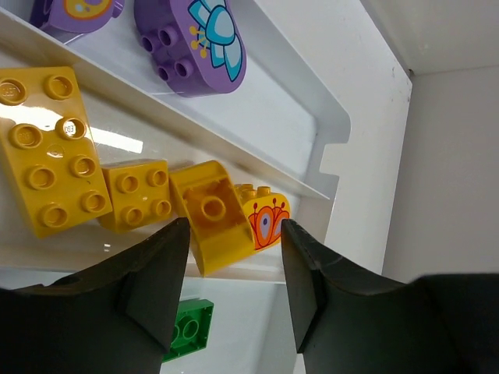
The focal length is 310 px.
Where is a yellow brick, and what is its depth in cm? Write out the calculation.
Position in the image: (49, 160)
Edges: (25, 68), (68, 227)
Apparent size = sqrt((68 - 25)^2 + (227 - 68)^2) = 165 px
Real size: about 6.2 cm
Depth = focal length * real size / apparent size = 310 * 6.2 / 165 = 11.6 cm
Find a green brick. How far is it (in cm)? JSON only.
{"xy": [192, 319], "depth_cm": 19.8}
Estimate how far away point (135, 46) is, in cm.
15.7
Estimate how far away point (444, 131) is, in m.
0.544
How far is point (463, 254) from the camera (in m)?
0.505
